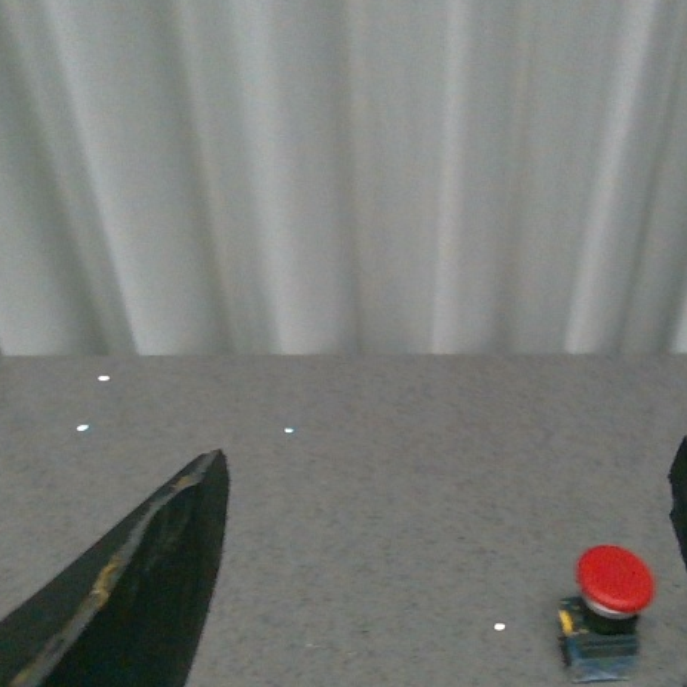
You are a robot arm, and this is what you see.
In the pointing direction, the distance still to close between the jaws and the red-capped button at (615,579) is 11.9 centimetres.
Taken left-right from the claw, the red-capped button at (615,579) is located 10.7 centimetres to the right.
